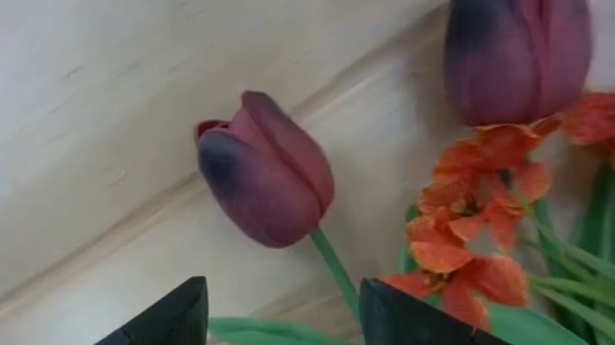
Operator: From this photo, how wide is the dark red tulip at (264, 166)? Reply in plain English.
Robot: I'd say 34 millimeters.
